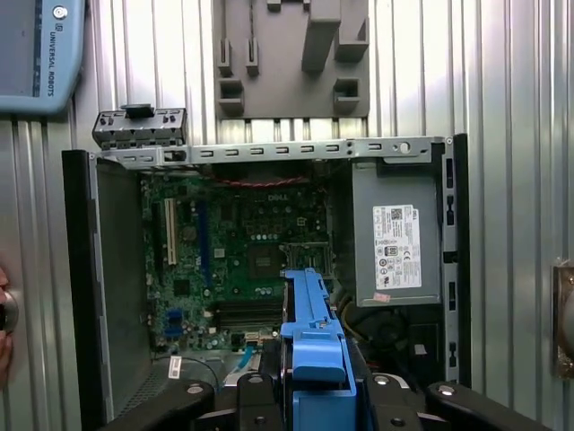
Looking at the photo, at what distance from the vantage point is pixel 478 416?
0.093 metres

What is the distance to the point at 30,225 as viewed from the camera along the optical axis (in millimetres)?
484

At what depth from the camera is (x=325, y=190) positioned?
465 millimetres

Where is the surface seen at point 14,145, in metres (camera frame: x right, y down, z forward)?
(-0.371, -0.103, 0.478)

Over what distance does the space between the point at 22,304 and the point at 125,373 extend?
0.749 ft

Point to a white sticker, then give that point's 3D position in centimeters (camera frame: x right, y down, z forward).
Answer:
(395, 243), at (10.0, 2.2, 32.9)

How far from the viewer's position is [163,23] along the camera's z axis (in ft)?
1.561

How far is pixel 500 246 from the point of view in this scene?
0.492 m

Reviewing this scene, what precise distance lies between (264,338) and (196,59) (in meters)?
0.384

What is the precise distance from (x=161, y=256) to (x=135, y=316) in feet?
0.264

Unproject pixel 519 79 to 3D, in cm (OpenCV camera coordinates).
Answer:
(32.1, -19.4, 48.3)

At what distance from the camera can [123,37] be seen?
476 millimetres

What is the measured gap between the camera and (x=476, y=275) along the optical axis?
493 millimetres

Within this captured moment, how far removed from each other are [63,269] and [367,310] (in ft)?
1.389

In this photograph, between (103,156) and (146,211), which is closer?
(103,156)

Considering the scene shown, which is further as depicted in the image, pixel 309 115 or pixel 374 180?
pixel 309 115

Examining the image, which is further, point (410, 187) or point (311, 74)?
point (311, 74)

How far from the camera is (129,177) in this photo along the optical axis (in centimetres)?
42.6

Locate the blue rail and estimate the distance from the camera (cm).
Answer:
(309, 314), 16.4 cm
